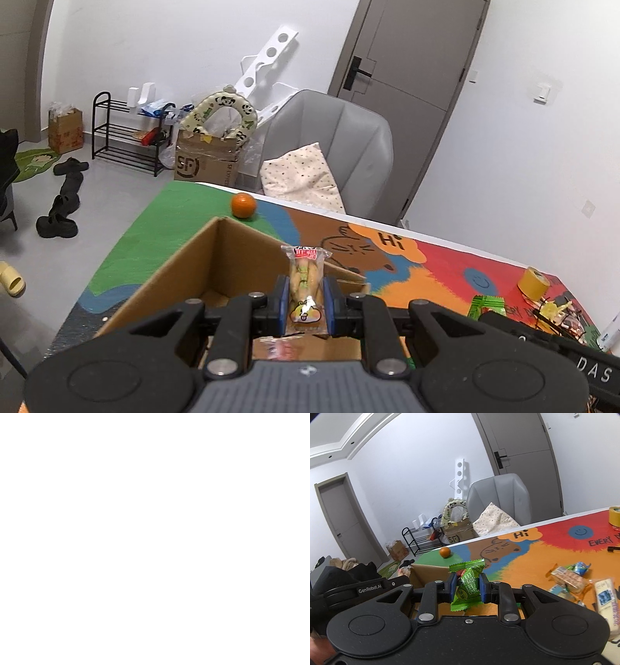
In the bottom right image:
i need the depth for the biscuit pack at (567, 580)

about 24 centimeters

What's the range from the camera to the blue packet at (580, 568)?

about 24 centimeters

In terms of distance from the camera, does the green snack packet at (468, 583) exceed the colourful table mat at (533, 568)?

no

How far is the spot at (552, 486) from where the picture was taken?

about 163 centimeters

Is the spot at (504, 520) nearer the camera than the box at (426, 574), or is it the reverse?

the box at (426, 574)

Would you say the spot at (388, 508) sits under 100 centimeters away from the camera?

no

